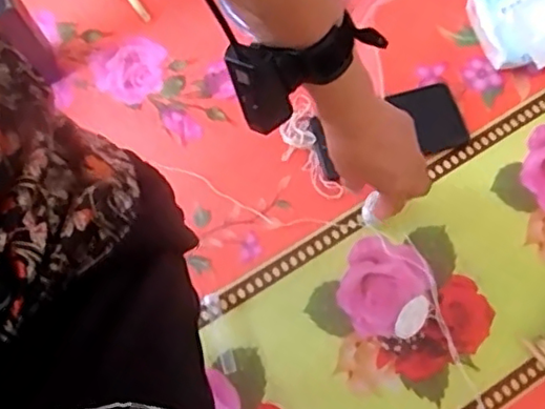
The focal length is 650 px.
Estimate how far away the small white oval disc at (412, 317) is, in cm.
64.5
